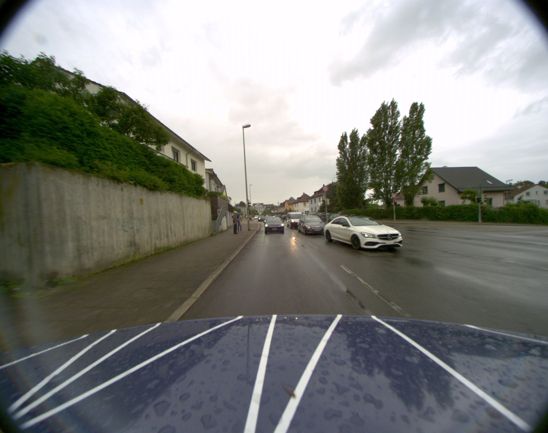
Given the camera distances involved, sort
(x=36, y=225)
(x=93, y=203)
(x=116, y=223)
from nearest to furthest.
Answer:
(x=36, y=225)
(x=93, y=203)
(x=116, y=223)

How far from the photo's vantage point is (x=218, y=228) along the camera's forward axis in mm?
16748

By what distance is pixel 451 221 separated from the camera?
879 inches

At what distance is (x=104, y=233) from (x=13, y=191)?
1.86m

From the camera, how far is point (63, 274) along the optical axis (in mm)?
4373

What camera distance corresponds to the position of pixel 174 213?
30.7 ft

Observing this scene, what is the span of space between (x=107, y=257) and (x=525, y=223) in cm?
3690

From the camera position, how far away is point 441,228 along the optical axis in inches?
630

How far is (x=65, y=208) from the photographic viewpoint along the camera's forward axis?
177 inches

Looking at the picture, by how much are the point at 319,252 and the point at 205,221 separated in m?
8.79

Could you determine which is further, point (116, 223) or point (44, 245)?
point (116, 223)

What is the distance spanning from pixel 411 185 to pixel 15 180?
98.4ft

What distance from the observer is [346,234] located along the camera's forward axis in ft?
28.6

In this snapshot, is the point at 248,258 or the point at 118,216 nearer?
the point at 118,216

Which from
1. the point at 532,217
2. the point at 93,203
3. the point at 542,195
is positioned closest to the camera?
the point at 93,203

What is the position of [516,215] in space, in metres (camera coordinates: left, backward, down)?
(-27.36, -21.83, -0.31)

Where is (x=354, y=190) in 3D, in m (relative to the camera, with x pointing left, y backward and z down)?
(-13.45, -32.66, -4.71)

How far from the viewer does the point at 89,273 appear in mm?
4971

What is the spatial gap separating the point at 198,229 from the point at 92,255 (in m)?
7.16

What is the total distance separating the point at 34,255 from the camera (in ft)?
12.9

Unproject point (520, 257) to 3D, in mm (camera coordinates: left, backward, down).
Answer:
(-8280, -6491, 1314)

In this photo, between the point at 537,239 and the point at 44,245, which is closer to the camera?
the point at 44,245

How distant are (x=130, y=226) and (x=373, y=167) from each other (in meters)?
30.2
